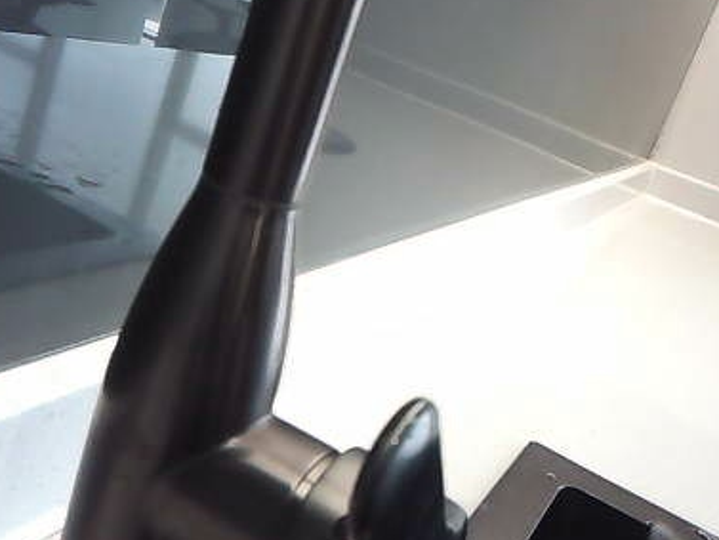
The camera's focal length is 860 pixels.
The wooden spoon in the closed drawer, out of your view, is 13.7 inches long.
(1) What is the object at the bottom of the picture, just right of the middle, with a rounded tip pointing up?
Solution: a dark tap handle
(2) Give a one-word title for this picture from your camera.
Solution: Kitchen
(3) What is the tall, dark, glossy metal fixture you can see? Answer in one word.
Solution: Faucet
(4) The faucet seen at 262,195 or pixel 69,247: which one is nearer the camera?
Solution: The faucet seen at 262,195.
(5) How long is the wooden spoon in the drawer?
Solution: The wooden spoon is 13.7 inches long.
